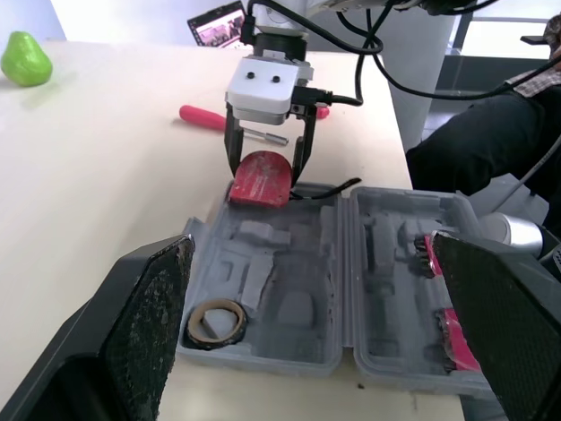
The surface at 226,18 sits 40.4 inches from the camera.
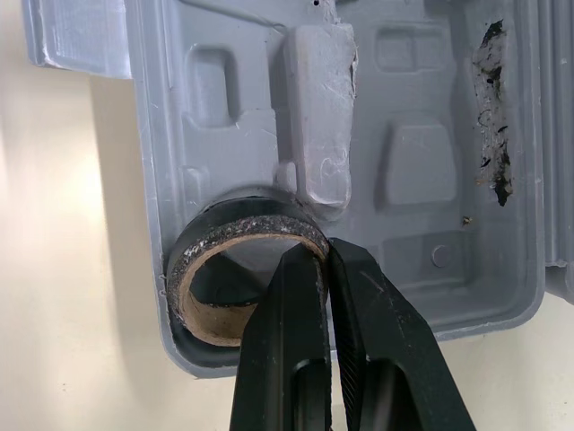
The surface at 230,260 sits 3.9 inches from the camera.
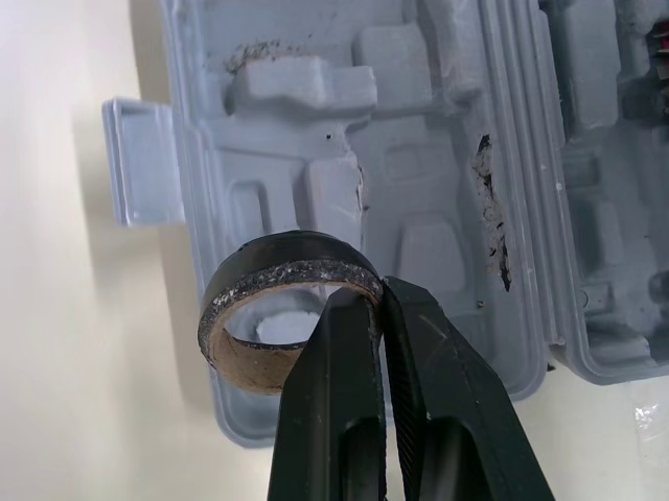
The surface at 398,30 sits 6.0 inches from the camera.
